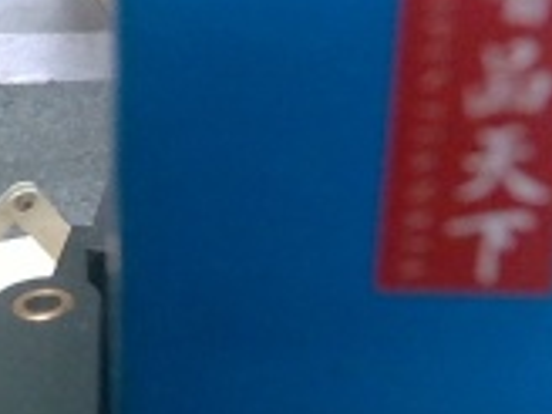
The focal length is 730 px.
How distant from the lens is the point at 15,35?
5.609ft

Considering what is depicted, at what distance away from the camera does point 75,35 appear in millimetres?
1805

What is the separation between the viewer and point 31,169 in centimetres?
140.4

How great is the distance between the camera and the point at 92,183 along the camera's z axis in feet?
4.73

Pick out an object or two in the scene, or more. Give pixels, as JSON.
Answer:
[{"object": "blue cover", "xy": [513, 159]}]

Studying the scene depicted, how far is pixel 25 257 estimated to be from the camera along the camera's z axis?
0.43 meters

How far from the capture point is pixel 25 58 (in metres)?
1.66
